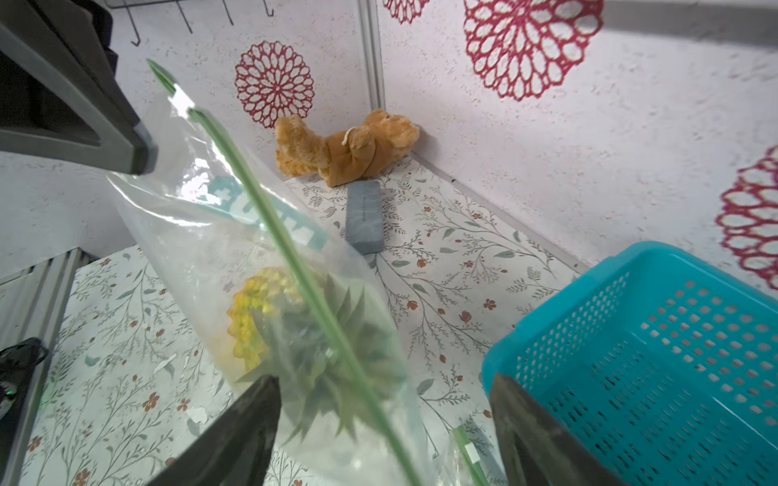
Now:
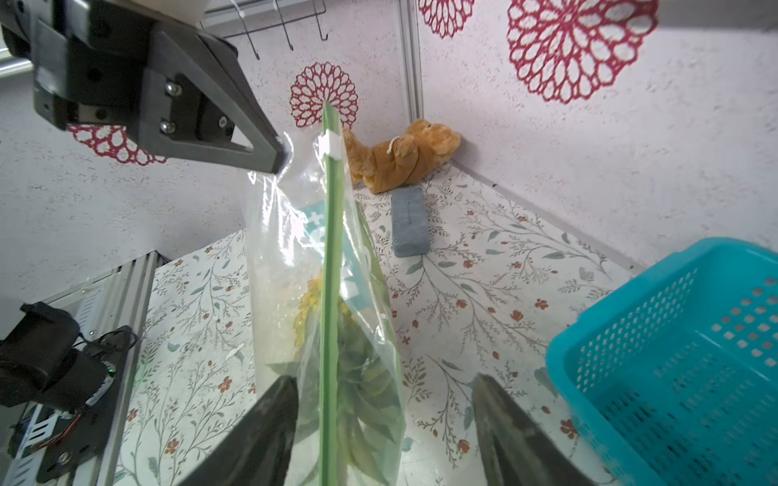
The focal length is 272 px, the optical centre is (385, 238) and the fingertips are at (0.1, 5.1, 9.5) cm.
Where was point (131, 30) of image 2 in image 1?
out of view
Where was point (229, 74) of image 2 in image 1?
[67, 42]
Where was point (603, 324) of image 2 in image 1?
[548, 325]
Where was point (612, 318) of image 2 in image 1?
[556, 319]
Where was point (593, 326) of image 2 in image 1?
[539, 327]
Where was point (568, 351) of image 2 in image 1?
[514, 352]
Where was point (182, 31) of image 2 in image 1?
out of view
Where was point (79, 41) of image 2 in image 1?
out of view
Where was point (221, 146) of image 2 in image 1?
[63, 137]
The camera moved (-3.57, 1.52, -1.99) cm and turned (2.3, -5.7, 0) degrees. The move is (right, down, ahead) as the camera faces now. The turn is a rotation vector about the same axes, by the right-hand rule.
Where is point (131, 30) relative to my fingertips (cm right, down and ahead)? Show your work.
Match in image 1: out of view, so can't triangulate
Depth by eye ≈ 12.6 cm
Right of the camera ≈ -11.8 cm
Down from the camera ≈ -9.0 cm
From the fingertips = (right, down, depth) - fingertips = (-11.8, -9.0, 12.6) - (0.1, 5.1, 9.5) = (-11.9, -14.1, 3.1) cm
Between the fingers? no
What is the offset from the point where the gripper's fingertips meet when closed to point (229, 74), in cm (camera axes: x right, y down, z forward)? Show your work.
Match in image 1: (67, 42)
Lens distortion: small
Without the rotation = (67, 42) rotated by (-2.3, 5.7, 0) degrees = (131, 76)
Parallax in x = 131 - 229 = -98 px
Pixels from centre = 131 - 385 = -254 px
Depth = (focal length × move right - pixels from centre × move ahead) / parallax = (272 × (-3.57) - (-254) × (-1.99)) / (-98) = (-971.04 - 505.46) / (-98) = -1476.5 / (-98) = 15.1 cm
Right of the camera ≈ -8.7 cm
Down from the camera ≈ -8.5 cm
From the fingertips = (right, down, depth) - fingertips = (-8.7, -8.5, 15.1) - (0.1, 5.1, 9.5) = (-8.8, -13.6, 5.6) cm
Between the fingers? no
